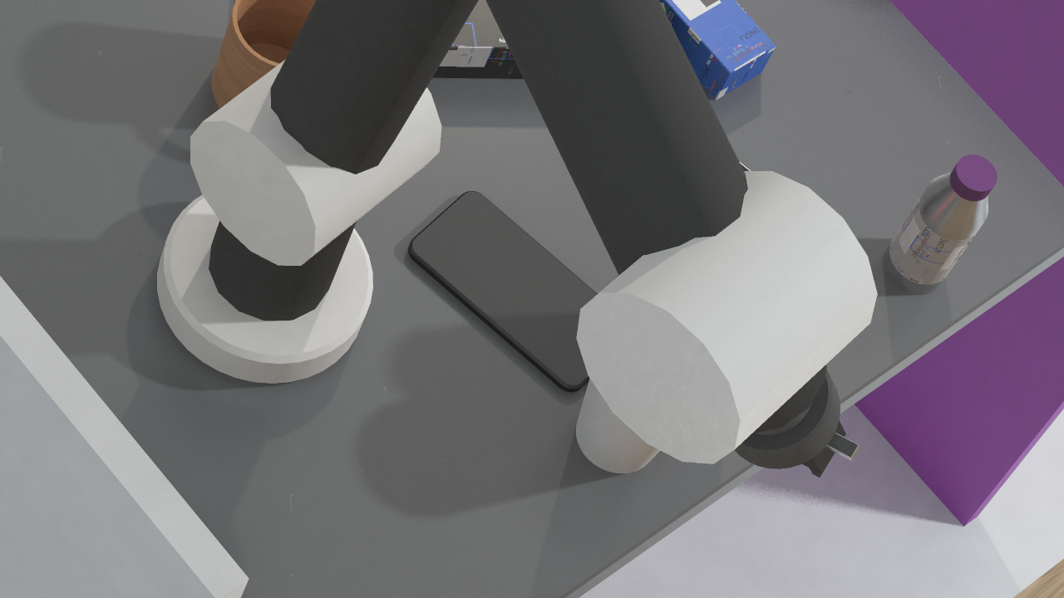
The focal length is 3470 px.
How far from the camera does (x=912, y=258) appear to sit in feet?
8.04

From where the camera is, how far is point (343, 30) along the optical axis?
2.02 m

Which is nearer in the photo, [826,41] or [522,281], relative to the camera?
[522,281]

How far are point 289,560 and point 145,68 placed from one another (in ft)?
1.26

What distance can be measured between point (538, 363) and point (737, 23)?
32.3cm

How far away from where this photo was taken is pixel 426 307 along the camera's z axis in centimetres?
237.0

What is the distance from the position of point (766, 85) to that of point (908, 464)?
2.852 ft

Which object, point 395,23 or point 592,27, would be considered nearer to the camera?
point 592,27

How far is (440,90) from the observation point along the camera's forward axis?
2465 mm

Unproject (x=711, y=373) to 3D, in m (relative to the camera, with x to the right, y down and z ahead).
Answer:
(0.091, 0.038, 1.754)

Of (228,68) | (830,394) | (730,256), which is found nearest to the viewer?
(730,256)

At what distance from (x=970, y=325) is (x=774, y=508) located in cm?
26.9

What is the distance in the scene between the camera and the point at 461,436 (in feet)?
7.63

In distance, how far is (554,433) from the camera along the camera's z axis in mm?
2345

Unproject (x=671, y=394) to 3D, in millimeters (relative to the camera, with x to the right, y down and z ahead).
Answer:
(72, 49, 1790)

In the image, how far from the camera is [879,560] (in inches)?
128.63

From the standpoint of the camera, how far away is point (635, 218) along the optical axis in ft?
5.91
